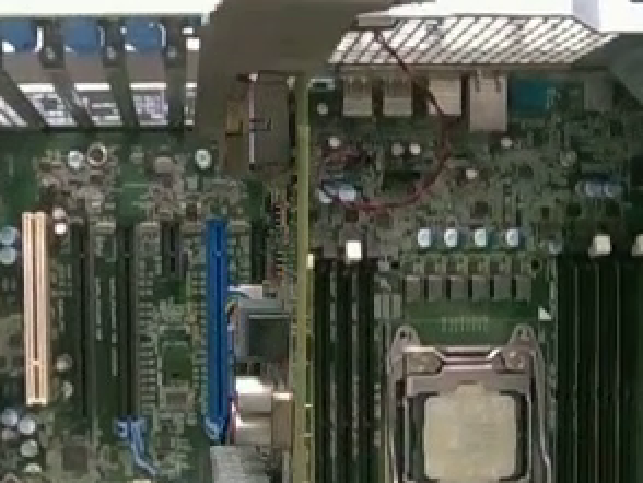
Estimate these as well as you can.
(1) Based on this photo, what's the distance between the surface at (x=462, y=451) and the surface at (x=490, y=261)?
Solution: 8.9 centimeters
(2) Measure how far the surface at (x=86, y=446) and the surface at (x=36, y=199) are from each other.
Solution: 11.6 centimeters
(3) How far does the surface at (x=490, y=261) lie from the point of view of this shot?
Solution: 41.6 centimeters
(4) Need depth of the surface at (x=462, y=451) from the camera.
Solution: 40.2 centimeters
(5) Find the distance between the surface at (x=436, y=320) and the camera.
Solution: 40.9 centimeters
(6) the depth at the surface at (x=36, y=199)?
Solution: 38.5 centimeters
